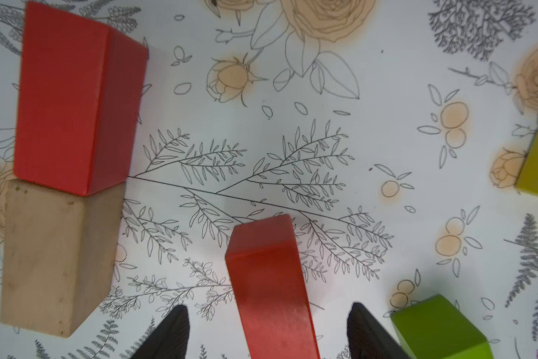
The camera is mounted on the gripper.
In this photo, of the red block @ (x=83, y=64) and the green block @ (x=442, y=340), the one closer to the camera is the red block.
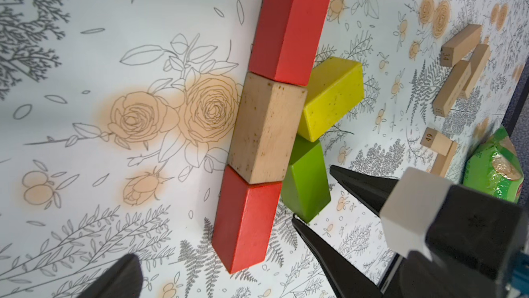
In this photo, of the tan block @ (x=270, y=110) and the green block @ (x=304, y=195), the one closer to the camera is the tan block.
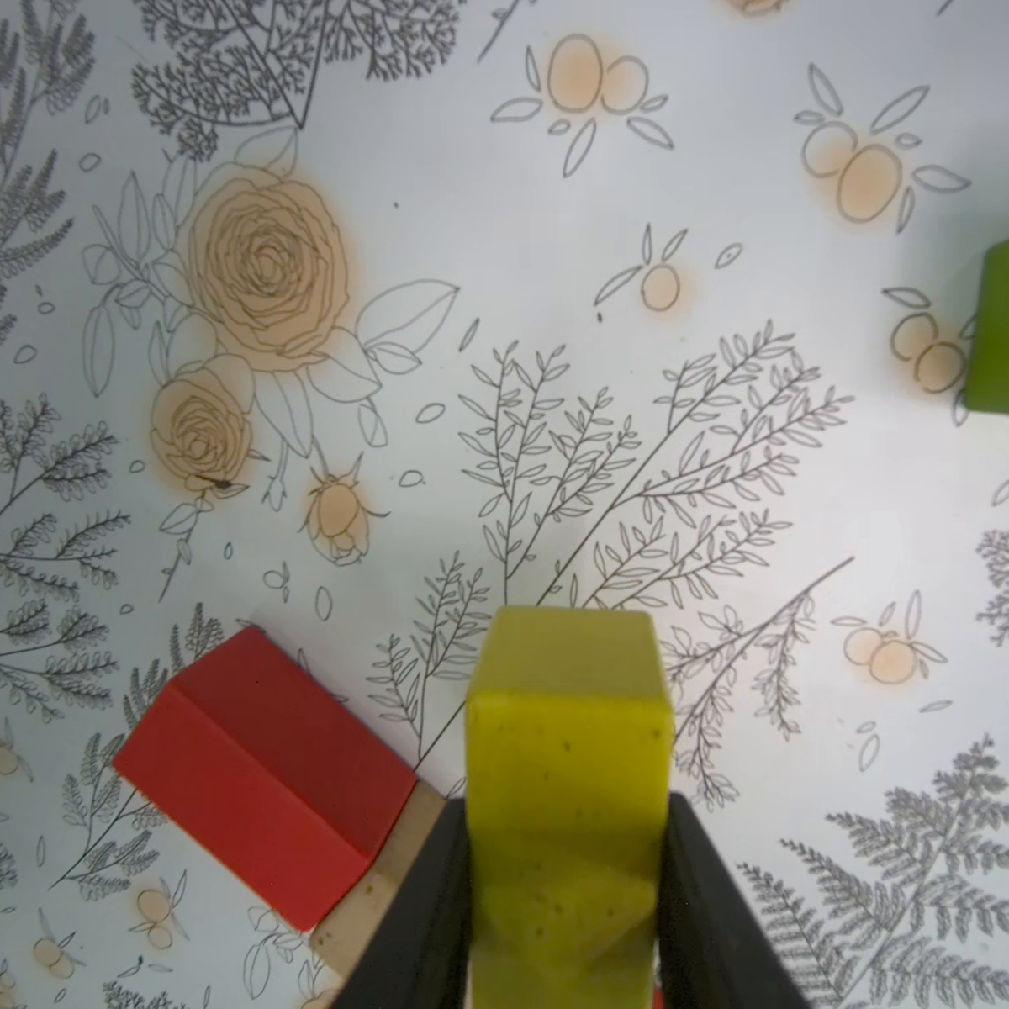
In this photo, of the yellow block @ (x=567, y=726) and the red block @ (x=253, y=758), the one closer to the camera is the yellow block.
